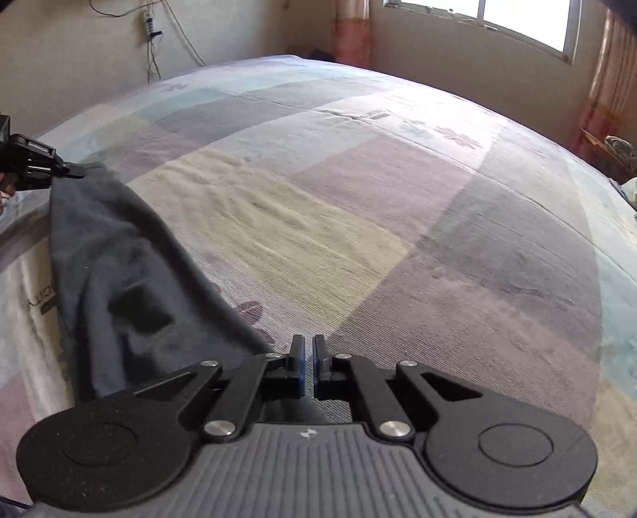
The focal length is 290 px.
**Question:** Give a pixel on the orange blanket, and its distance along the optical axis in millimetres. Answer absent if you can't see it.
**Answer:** absent

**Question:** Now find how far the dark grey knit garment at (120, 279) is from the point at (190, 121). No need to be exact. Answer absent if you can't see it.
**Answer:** ~408mm

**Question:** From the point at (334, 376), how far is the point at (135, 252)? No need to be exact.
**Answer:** ~248mm

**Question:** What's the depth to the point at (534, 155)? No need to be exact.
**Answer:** ~532mm

